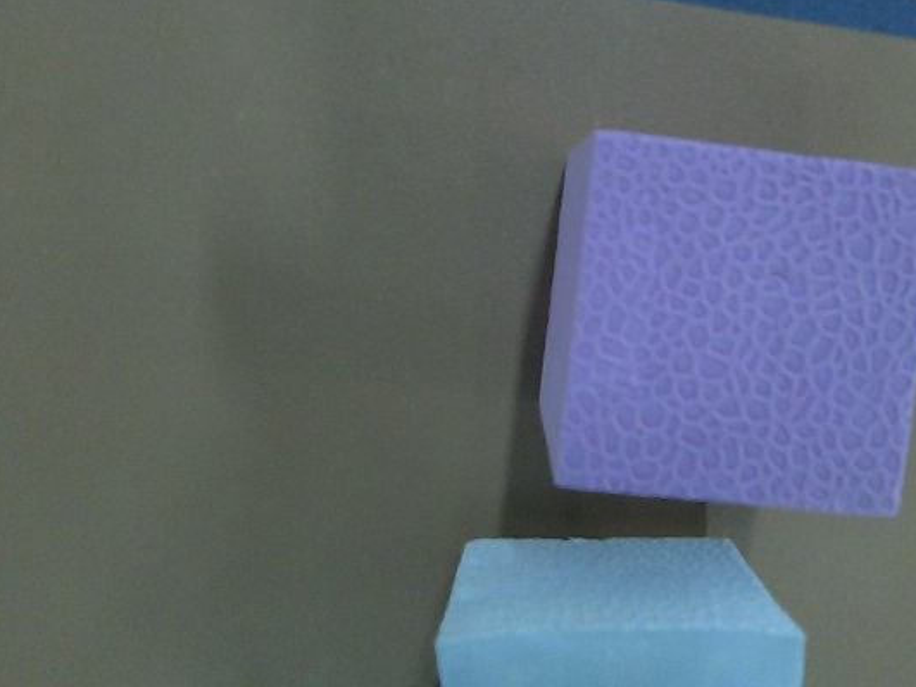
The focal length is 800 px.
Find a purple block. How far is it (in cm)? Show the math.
Position in the image: (740, 325)
Edge pixels: (715, 500), (759, 151)
Apparent size = sqrt((759 - 715)^2 + (500 - 151)^2) = 352 px
Actual size ≈ 5.9 cm
Distance = focal length * actual size / apparent size = 800 * 5.9 / 352 = 13.4 cm
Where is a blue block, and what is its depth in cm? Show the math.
Position in the image: (621, 620)
Edge pixels: (445, 612), (785, 612)
Apparent size = 785 - 445 = 340 px
Actual size ≈ 6.0 cm
Distance = focal length * actual size / apparent size = 800 * 6.0 / 340 = 14.1 cm
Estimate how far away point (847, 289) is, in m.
0.134
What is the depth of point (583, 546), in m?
0.167
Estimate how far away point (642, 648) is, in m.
0.133
